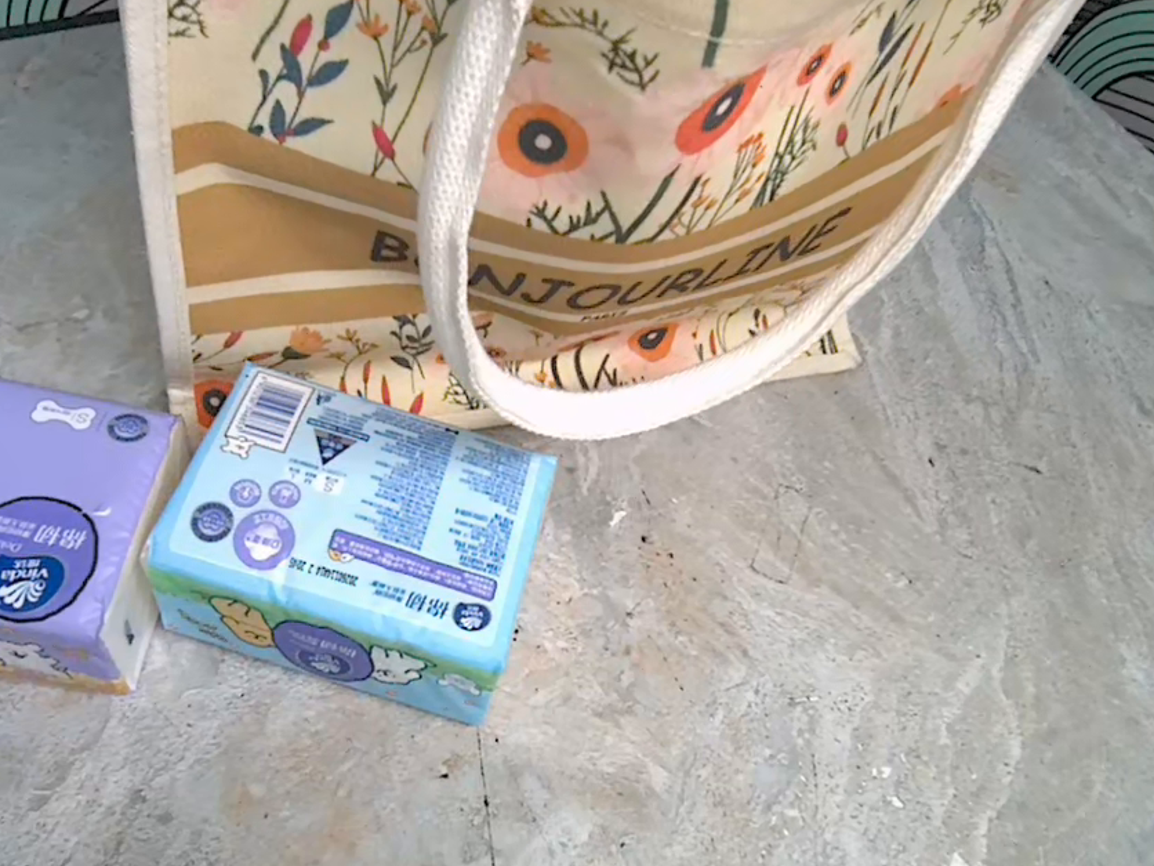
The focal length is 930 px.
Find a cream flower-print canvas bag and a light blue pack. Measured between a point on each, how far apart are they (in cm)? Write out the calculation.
Cream flower-print canvas bag: pixel (545, 142), depth ≈ 29.3 cm
Light blue pack: pixel (352, 522), depth ≈ 35.4 cm
Gap across the image ≈ 13.0 cm
Depth gap = 35.4 − 29.3 = 6.1 cm
Straight-line distance = √(gap across the image² + depth gap²) = √(13.0² + 6.1²) = 14.4 cm
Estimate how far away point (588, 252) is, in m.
0.336
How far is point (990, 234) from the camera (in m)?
0.593
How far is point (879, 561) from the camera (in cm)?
45.2
